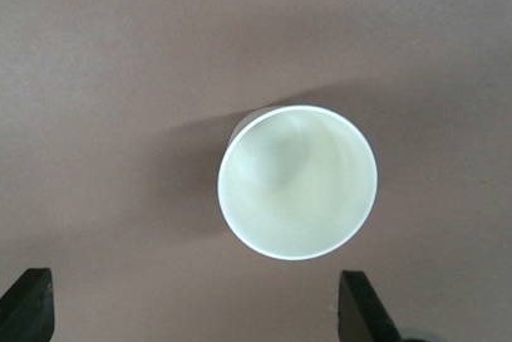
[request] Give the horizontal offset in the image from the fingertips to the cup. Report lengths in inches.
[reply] 2.3 in right
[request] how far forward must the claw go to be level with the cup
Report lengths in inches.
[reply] 6.0 in
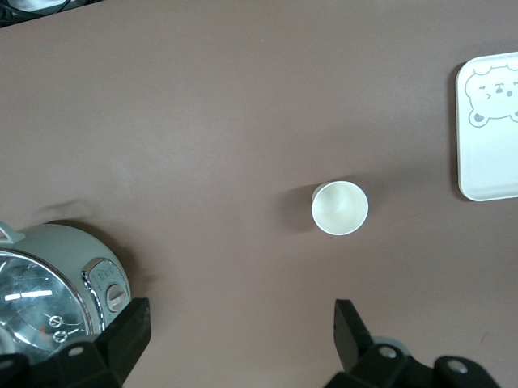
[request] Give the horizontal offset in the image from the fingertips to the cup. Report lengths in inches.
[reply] 5.4 in right
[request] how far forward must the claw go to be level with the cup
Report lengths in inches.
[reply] 14.0 in
